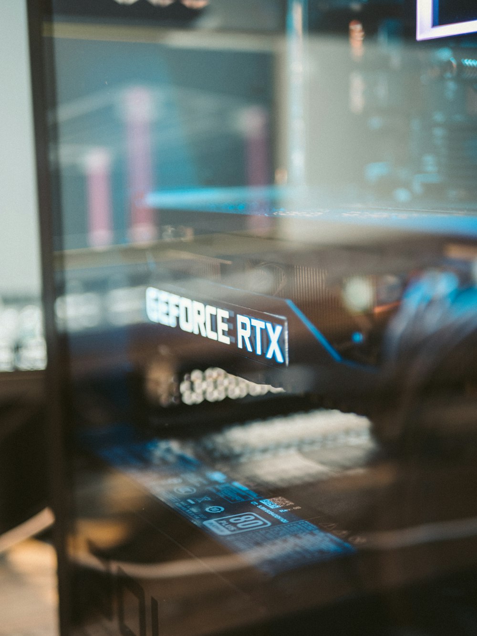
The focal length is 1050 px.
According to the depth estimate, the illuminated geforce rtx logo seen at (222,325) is 0.403 m from the camera.
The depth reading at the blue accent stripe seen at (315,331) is 0.368 m.
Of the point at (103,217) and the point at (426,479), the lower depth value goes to the point at (426,479).
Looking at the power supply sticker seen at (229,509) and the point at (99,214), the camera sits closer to the power supply sticker seen at (229,509).
